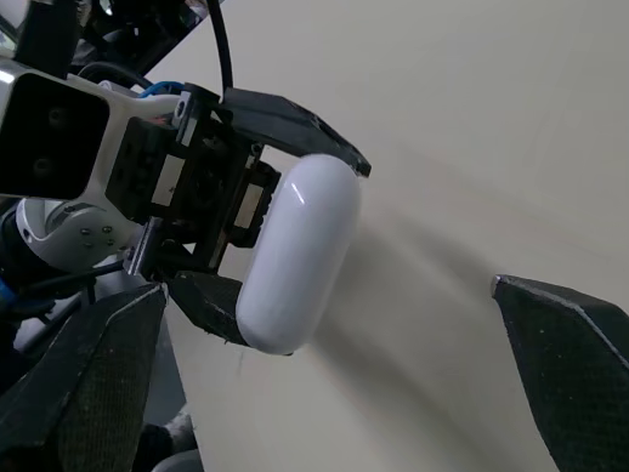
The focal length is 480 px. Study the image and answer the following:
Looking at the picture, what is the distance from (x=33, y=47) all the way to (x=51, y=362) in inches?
5.02

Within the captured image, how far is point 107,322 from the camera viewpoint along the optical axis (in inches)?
2.85

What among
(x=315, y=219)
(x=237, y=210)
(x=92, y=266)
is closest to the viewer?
(x=315, y=219)

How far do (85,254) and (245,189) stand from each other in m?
0.138

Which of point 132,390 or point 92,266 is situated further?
point 92,266

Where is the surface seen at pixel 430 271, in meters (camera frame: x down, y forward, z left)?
(0.019, 0.253, -0.061)

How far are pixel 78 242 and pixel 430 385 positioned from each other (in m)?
0.210

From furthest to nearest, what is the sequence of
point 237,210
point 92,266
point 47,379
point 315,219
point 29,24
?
point 92,266 → point 237,210 → point 29,24 → point 315,219 → point 47,379

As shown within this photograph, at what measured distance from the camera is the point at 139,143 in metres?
0.175

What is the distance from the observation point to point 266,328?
0.108 meters

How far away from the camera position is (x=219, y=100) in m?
0.182

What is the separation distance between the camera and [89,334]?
6.9 centimetres

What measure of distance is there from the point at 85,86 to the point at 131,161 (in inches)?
1.20

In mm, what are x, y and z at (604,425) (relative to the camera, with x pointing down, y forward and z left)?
(27, 68, -42)

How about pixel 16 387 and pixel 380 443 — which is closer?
pixel 16 387

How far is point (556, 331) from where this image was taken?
0.081 m

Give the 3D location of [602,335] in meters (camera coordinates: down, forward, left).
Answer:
(0.015, 0.070, -0.042)

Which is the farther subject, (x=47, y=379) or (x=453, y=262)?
(x=453, y=262)

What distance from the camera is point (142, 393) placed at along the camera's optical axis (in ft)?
0.276

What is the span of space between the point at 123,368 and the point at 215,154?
0.432 ft

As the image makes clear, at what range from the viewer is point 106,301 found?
0.267 feet

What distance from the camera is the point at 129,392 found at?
76 millimetres

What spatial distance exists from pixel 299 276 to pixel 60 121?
110mm
